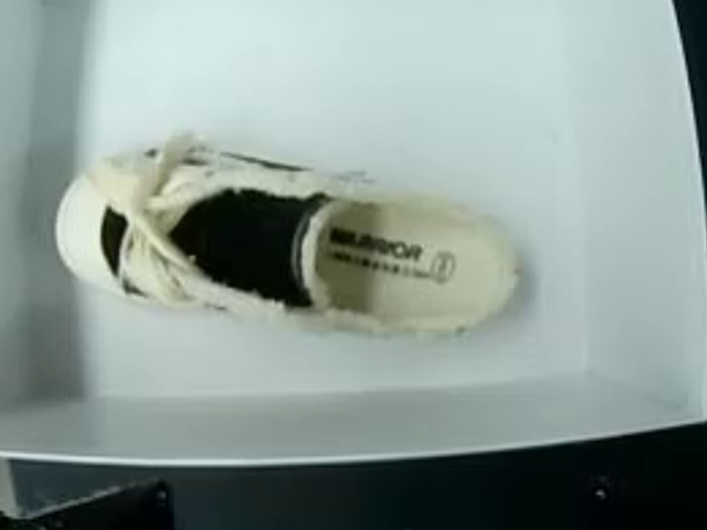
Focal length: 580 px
Can you see whether point (159, 449) or point (360, 245) is farther from the camera?

Point (360, 245).

how far away is point (411, 468) from the camera in this shot
Round it.

34 cm.

does point (107, 88) sit further than 10 cm away from the lens
(Y/N)

Y.

